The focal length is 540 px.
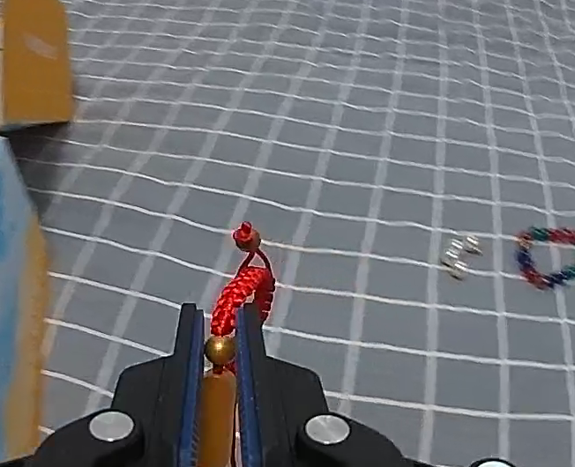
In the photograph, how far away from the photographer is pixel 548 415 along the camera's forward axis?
0.301m

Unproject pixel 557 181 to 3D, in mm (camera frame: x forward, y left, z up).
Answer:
(448, -246, 42)

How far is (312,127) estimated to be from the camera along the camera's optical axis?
49.3 cm

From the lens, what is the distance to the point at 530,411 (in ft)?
0.996

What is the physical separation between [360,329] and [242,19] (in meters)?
0.453

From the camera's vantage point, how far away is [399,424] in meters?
0.301

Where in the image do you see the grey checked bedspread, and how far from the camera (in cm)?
(385, 109), 51.4 cm

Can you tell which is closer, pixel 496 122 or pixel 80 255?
pixel 80 255

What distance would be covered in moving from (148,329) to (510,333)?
0.239 m

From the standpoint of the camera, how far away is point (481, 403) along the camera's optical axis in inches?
12.13

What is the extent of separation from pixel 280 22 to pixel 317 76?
0.133 m

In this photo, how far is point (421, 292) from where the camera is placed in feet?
1.199

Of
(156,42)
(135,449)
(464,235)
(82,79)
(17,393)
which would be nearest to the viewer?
(135,449)

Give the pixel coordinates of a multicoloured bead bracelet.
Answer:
[551, 259]

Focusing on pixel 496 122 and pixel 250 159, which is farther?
pixel 496 122

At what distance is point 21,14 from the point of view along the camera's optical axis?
32.9 centimetres

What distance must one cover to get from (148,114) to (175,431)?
1.527 feet

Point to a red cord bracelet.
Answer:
[250,288]

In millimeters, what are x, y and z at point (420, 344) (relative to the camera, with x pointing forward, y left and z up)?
(337, -86, -71)

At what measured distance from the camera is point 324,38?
0.608 metres
